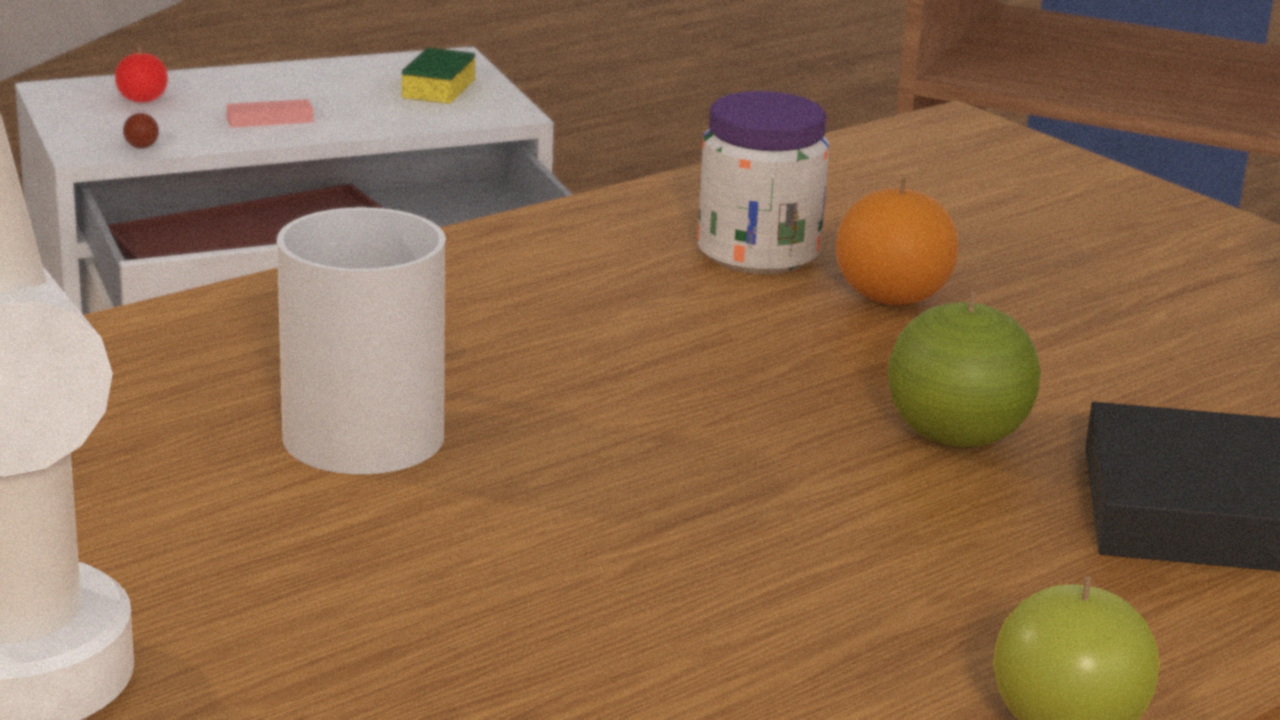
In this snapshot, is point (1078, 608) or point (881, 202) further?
point (881, 202)

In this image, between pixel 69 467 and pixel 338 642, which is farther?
pixel 338 642

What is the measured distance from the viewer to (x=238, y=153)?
2.592 meters

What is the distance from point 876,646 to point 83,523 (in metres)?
0.379

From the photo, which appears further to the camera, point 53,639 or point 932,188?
point 932,188

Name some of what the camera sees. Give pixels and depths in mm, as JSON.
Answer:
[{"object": "jar", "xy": [763, 182], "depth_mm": 1373}]

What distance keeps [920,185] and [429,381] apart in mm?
515

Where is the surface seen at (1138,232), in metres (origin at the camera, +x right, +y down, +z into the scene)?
(0.323, -0.083, 1.493)

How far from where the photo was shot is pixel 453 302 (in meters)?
1.347

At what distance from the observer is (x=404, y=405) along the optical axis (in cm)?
114.4

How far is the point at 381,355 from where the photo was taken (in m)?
1.126

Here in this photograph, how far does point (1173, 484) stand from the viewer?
43.96 inches

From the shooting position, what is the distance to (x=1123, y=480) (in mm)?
1118

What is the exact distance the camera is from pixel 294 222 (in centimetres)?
115.7

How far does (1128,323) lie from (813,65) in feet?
10.442

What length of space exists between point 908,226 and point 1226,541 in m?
0.311

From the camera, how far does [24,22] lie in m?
4.241

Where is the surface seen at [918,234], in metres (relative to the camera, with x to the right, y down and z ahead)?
(0.161, -0.072, 1.331)
